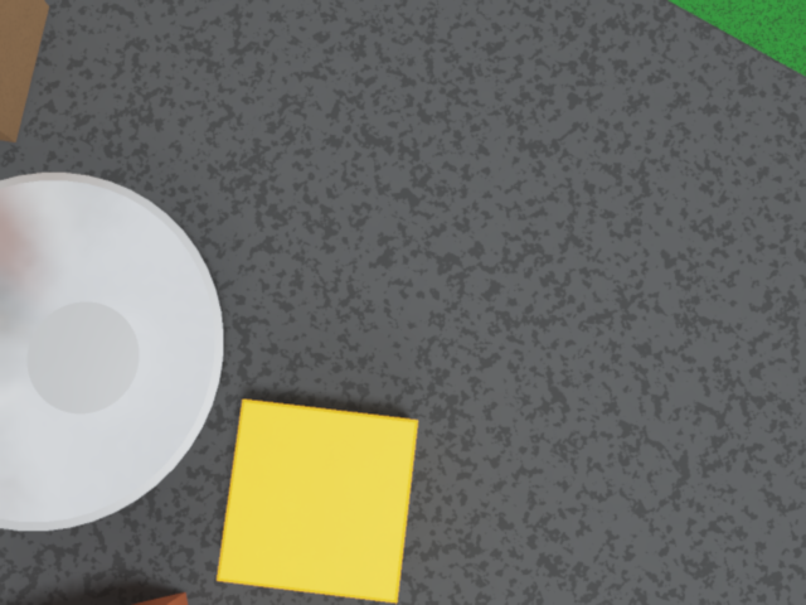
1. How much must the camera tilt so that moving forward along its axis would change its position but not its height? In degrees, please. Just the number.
81
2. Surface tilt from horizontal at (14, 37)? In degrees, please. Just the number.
90
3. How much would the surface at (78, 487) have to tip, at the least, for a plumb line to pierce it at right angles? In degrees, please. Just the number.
47
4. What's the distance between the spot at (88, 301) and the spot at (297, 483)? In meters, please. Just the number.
0.096
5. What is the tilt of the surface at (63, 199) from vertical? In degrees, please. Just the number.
41
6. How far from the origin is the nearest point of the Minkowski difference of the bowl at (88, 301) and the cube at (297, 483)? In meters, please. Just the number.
0.009
